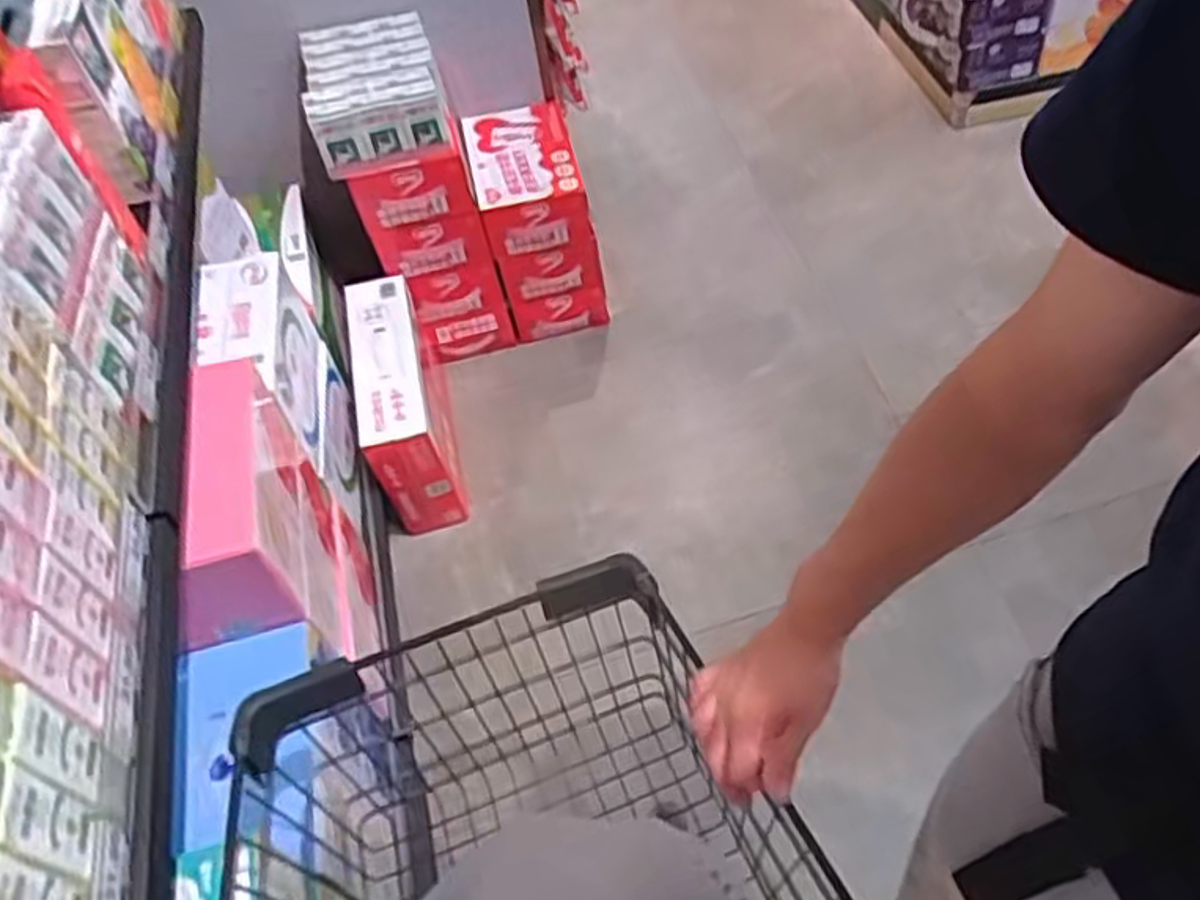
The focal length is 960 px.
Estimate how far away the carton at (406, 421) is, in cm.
165.4
